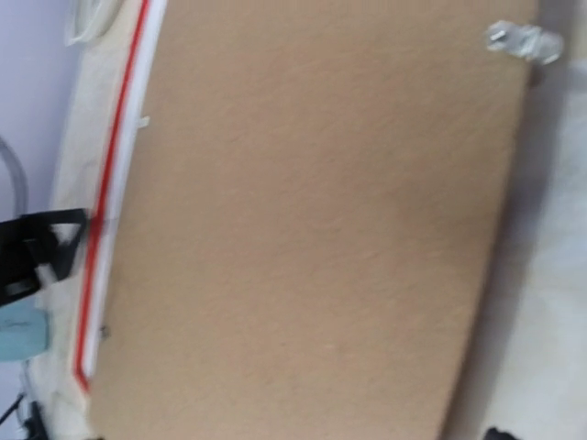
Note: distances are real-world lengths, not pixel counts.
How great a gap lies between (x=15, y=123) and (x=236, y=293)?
581mm

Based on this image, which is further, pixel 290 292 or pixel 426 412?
pixel 290 292

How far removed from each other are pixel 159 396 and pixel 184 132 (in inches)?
6.34

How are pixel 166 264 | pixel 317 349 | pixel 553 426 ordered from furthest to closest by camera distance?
pixel 166 264 → pixel 317 349 → pixel 553 426

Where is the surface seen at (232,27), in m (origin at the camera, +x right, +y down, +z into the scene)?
(-0.031, -0.108, 0.249)

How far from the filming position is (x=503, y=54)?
125 mm

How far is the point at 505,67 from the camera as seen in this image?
124 millimetres

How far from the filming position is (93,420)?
35.8 centimetres

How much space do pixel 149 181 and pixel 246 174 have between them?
12.2 centimetres

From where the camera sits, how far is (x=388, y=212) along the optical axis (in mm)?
151

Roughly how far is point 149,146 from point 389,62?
213 millimetres

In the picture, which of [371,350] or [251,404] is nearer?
[371,350]

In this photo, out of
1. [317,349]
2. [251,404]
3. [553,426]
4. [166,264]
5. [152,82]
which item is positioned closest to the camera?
[553,426]

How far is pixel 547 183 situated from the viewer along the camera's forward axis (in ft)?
0.438

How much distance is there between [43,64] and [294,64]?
0.578 metres

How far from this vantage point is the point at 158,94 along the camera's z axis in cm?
32.5

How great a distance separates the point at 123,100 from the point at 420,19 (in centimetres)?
35.6

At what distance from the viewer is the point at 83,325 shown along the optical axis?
1.415ft

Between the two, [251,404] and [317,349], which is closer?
[317,349]

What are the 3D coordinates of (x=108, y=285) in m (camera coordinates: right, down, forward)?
(-0.144, 0.052, 0.358)

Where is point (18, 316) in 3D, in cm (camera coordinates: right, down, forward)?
(-35.2, 12.6, 55.3)

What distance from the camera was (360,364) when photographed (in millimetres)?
153

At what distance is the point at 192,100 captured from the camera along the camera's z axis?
0.912ft
